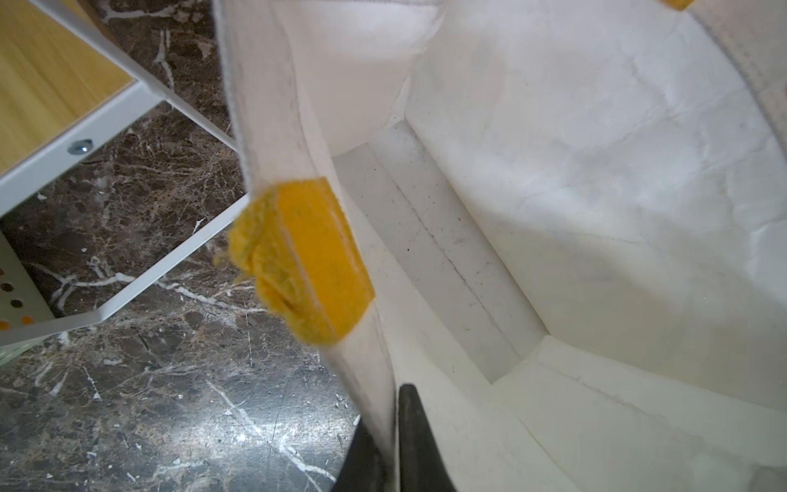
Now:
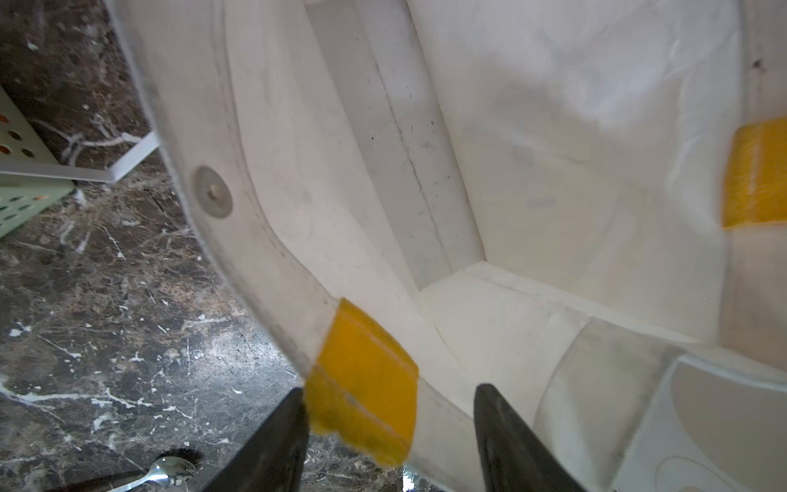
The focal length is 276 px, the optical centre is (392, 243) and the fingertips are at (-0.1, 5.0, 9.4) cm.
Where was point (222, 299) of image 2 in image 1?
[201, 441]
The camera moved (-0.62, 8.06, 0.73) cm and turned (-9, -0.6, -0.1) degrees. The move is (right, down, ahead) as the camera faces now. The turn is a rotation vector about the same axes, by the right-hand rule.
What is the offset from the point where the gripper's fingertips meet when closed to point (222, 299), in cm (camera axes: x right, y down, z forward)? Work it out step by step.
Same point in image 1: (201, 441)
Lens distortion: small, but non-square pixels can throw off triangulation
Estimated depth ≈ 28.5 cm
Right of the camera ≈ -17.7 cm
Down from the camera ≈ 5.5 cm
Offset = (right, down, depth) - fingertips = (-17.7, 5.5, 28.5) - (-0.1, 5.0, 9.4) = (-17.6, 0.5, 19.1) cm
Would closing now pinch that exact spot? no
